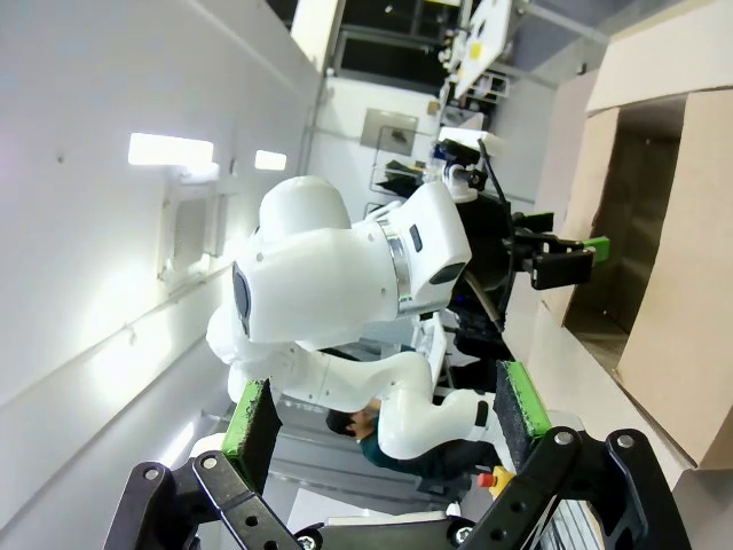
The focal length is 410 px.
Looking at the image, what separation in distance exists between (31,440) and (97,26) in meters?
2.182

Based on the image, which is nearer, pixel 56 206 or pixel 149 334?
pixel 56 206

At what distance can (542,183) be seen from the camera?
85.5 centimetres

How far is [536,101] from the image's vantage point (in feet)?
10.622

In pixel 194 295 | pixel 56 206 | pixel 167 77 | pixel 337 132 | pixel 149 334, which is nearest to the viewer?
pixel 56 206

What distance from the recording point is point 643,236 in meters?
0.442

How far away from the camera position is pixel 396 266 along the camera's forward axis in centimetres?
31.6

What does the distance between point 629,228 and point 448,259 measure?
35.9 cm

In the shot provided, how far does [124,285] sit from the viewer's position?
2.342 m

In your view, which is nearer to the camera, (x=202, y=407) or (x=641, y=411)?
(x=641, y=411)

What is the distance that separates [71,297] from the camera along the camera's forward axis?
185.8 cm

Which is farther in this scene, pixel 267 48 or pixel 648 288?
pixel 267 48

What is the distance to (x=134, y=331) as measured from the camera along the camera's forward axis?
2.525m

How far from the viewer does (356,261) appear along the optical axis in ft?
1.038

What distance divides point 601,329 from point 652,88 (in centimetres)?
27.9

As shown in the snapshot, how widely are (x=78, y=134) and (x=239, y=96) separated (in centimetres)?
187.6

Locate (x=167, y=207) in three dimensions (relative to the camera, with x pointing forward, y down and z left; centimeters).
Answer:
(267.4, -54.3, 139.7)

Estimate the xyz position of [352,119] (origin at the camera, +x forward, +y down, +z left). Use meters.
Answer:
(5.613, -2.349, 0.203)

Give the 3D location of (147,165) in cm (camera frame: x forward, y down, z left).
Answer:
(230.9, -75.5, 138.4)

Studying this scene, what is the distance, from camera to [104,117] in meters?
1.785

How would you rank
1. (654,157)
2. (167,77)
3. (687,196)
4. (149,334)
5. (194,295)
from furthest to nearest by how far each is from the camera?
(194,295) > (149,334) > (167,77) > (654,157) > (687,196)

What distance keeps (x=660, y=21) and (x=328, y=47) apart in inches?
233.66

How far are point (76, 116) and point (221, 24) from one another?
5.079 feet
